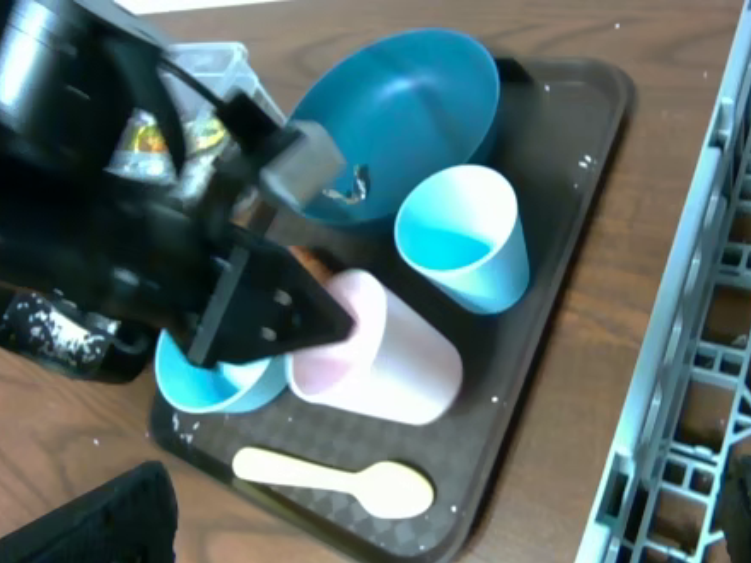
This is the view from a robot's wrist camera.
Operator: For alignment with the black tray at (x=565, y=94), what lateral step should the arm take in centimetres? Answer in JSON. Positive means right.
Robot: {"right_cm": 10.2}
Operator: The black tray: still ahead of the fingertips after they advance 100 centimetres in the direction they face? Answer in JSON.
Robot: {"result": false}
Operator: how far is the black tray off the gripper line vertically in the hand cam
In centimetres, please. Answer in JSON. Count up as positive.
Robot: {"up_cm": 4.0}
